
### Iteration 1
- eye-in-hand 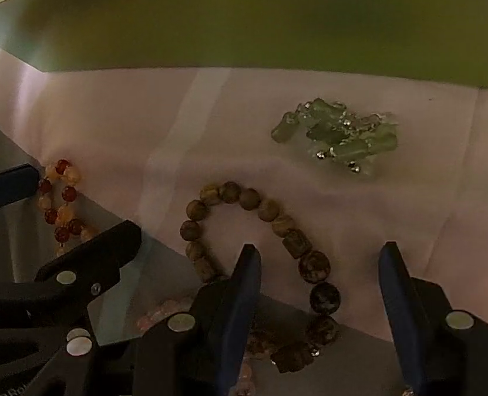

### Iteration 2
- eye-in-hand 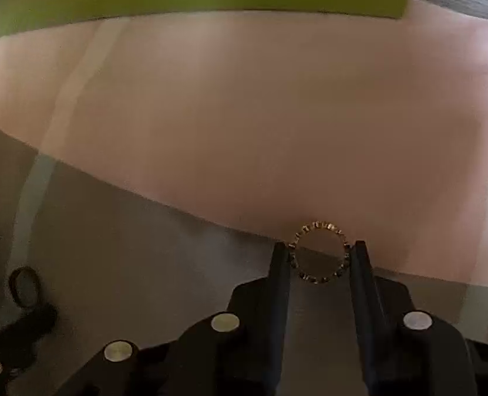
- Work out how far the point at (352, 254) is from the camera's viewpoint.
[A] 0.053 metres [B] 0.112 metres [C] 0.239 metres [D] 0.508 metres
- B
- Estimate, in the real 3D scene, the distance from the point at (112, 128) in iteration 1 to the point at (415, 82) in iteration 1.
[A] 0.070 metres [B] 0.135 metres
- B
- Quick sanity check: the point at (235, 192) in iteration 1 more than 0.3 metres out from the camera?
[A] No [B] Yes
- A
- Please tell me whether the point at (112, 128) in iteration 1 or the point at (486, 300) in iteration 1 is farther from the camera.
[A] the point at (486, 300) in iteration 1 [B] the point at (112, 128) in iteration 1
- B
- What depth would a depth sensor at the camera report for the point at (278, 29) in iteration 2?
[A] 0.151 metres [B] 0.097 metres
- A
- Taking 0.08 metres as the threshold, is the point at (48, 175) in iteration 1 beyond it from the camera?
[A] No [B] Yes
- B
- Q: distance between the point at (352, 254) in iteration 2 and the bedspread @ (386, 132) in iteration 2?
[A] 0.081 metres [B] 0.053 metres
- B
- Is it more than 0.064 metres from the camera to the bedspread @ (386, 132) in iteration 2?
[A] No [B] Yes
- B
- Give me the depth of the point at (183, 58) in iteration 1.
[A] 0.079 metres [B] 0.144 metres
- B
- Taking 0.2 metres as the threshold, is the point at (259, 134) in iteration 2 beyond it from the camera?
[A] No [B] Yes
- A
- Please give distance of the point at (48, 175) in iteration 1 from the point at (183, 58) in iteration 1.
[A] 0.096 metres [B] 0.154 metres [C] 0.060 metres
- A
